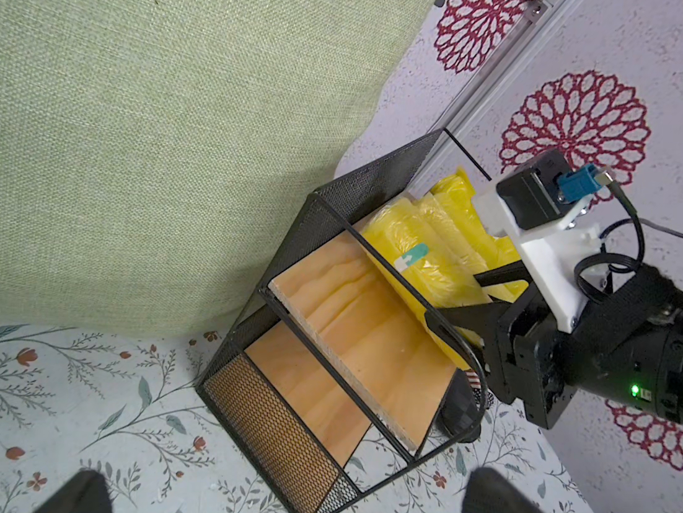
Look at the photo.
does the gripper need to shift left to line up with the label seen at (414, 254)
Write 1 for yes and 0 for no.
0

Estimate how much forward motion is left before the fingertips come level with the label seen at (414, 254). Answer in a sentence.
The remaining forward travel before the fingers are even with the label seen at (414, 254) is 9.7 inches.

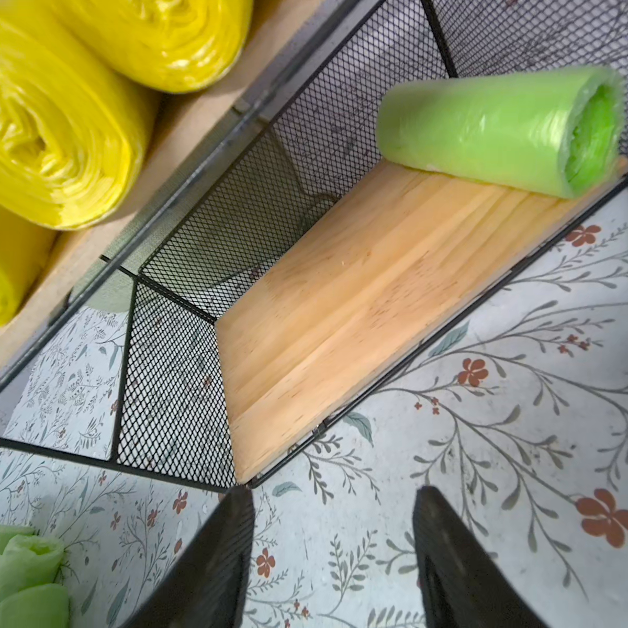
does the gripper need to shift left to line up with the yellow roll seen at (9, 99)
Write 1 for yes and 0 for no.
1

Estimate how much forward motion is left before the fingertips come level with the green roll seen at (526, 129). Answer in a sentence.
The remaining forward travel before the fingers are even with the green roll seen at (526, 129) is 4.8 inches.

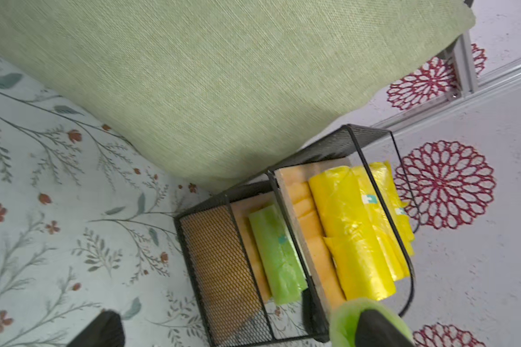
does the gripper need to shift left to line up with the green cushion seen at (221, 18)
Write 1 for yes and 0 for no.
1

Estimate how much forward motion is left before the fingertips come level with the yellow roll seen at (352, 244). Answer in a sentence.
The remaining forward travel before the fingers are even with the yellow roll seen at (352, 244) is 6.9 inches.

